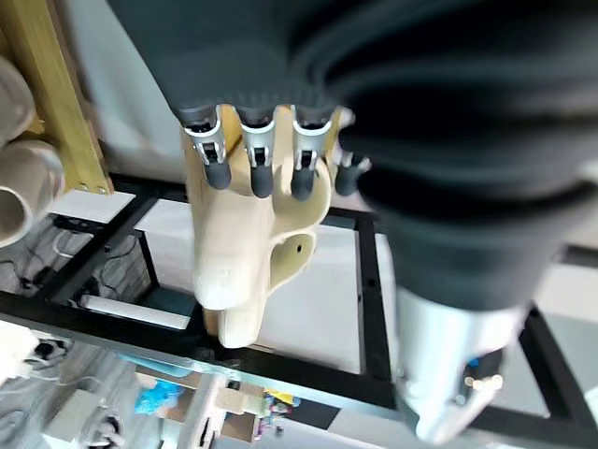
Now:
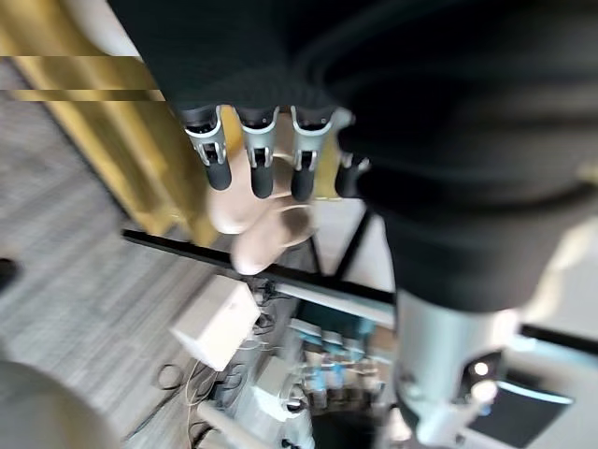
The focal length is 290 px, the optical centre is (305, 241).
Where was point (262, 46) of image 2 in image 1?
on the gripper
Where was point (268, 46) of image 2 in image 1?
on the gripper
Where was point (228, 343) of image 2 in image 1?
out of view
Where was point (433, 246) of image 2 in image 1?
on the gripper
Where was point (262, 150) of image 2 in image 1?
on the gripper
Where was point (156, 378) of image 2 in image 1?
out of view
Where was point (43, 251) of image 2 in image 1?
out of view
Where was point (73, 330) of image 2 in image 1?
out of view
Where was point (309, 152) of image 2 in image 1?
on the gripper
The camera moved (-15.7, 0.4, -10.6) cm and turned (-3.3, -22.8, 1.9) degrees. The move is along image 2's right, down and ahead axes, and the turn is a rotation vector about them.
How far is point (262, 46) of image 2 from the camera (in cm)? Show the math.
Match in image 1: it moves with the camera, so can't triangulate
Estimated depth: about 5.6 cm
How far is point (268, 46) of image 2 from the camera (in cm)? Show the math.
Match in image 1: it moves with the camera, so can't triangulate
Estimated depth: about 5.5 cm
